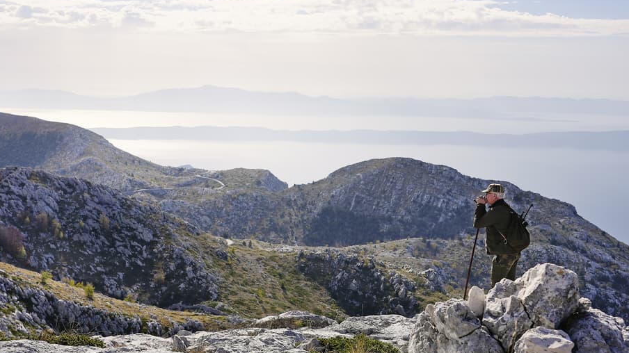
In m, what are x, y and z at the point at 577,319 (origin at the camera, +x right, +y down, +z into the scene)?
(5.25, 2.86, 9.90)

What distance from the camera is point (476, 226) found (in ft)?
45.8

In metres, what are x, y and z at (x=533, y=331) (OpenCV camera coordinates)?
(4.08, 2.90, 9.23)

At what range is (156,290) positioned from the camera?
5168 cm

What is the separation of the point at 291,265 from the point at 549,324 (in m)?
63.3

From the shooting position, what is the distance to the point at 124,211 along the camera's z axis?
2426 inches

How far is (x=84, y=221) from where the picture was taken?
56.4 metres

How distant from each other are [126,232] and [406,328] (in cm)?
4210

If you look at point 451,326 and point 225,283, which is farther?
point 225,283

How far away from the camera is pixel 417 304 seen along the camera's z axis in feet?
208

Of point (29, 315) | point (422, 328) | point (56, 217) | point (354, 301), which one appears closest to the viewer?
point (422, 328)

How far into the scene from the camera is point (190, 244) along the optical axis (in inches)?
2464

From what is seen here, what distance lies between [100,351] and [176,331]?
18.1 meters

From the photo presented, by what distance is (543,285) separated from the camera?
10213 mm

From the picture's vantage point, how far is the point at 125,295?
48.5 meters

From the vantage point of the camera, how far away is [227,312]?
48038 mm

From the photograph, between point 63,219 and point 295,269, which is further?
point 295,269

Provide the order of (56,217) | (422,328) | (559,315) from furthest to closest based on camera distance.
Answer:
(56,217) > (422,328) > (559,315)

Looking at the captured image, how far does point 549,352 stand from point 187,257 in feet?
173

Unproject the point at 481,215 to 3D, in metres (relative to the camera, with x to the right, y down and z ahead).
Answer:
(4.91, 1.14, 14.49)

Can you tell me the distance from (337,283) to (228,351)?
5098 cm

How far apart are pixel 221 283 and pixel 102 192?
799 inches
